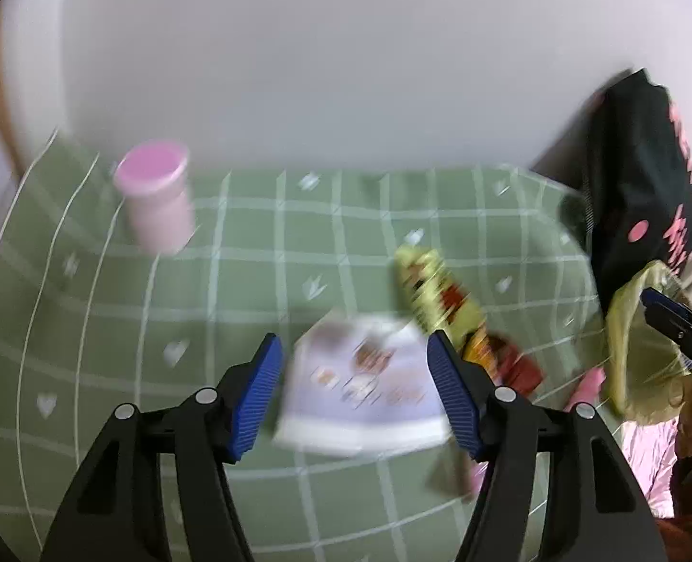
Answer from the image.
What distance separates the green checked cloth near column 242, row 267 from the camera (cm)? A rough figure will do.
about 20 centimetres
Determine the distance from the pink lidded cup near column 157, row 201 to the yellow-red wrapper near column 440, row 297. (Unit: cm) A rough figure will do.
about 21 centimetres
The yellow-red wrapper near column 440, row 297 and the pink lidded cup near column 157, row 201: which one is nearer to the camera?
the pink lidded cup
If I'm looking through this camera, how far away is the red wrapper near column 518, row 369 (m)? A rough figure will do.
about 0.20 metres
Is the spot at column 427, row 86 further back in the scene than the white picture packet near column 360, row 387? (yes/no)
yes
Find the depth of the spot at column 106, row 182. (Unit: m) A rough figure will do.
about 0.18 metres
